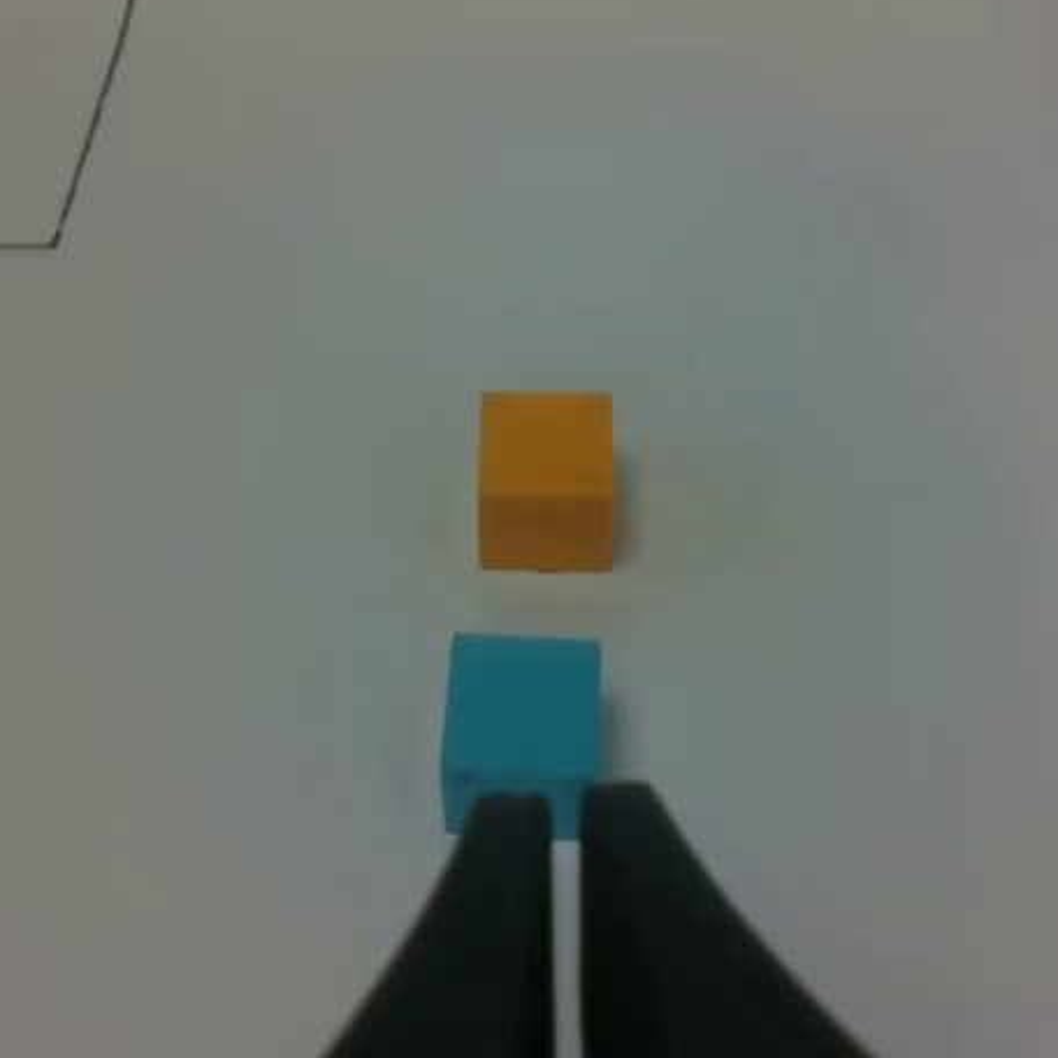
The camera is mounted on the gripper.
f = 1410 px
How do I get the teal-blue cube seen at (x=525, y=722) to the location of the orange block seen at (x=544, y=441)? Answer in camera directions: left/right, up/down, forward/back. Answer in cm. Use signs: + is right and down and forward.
[+0.6, -7.6, +5.6]

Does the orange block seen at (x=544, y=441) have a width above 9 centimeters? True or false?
False.

